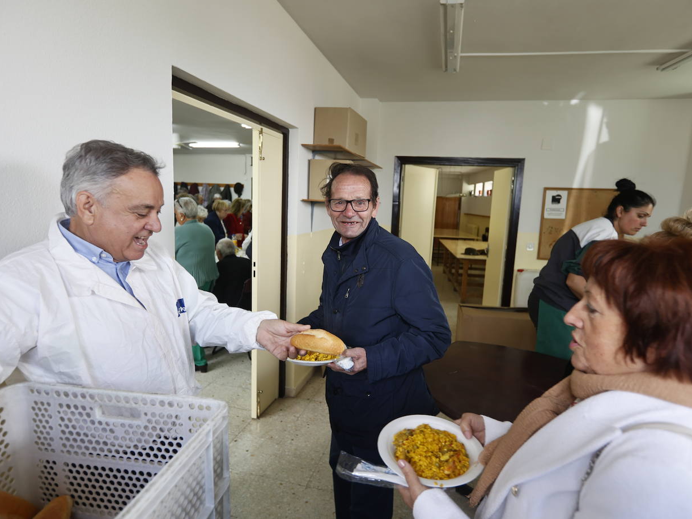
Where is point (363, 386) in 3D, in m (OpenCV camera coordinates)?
(0.07, 0.51, 1.57)

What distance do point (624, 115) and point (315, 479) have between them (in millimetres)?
5063

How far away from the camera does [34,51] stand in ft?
3.71

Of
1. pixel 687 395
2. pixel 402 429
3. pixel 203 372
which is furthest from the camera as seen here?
pixel 203 372

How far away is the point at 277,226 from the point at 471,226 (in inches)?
324

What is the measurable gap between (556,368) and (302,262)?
2162mm

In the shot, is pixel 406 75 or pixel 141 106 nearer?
pixel 141 106

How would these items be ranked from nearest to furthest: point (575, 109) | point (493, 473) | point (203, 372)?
point (493, 473)
point (203, 372)
point (575, 109)

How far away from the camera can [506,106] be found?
4.78 m

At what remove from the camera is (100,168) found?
40.0 inches

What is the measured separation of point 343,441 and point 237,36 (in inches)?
84.2

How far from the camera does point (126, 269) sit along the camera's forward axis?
1196 mm

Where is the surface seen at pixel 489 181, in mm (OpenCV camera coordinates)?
(3272, -1768, 8879)

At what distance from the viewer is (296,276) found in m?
3.41

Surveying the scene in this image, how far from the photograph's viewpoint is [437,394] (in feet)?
5.69

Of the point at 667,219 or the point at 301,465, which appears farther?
the point at 301,465

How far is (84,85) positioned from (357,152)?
279 cm

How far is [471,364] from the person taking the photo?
2086 mm

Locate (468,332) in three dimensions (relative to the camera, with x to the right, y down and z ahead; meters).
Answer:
(1.17, 0.70, 3.73)

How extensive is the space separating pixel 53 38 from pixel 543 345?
10.0ft

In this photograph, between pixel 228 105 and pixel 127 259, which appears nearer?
pixel 127 259

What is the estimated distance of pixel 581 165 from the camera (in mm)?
4688

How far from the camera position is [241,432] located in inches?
113
